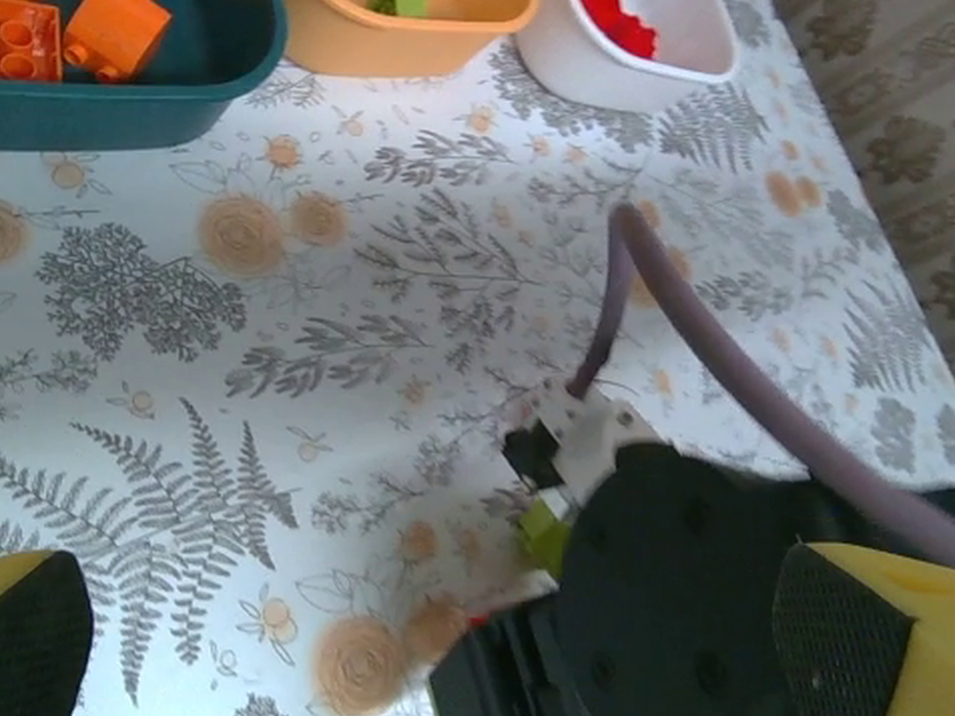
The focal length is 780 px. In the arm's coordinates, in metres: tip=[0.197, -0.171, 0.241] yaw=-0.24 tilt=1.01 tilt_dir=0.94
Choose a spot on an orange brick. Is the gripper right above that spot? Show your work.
Orange brick: pixel (15, 31)
Where the gripper would land: (90, 645)
Gap right in the picture ≈ -0.073 m
Gap up in the picture ≈ 0.229 m
Picture right, in the arm's axes = (cos(yaw), sin(yaw)) = (cos(-0.24), sin(-0.24)) = (0.971, -0.238)
Picture up, in the arm's axes = (-sin(yaw), cos(yaw)) = (0.238, 0.971)
Move = gap right × picture right + gap up × picture up = -0.073 × (0.971, -0.238) + 0.229 × (0.238, 0.971) = (-0.016, 0.240) m
New position = tip + move = (0.197, -0.171) + (-0.016, 0.240) = (0.181, 0.069) m
Distance to move = √((-0.016)² + 0.240²) = 0.241 m
Lined up (within 0.02 m)? 0.241 ≥ 0.02, so no
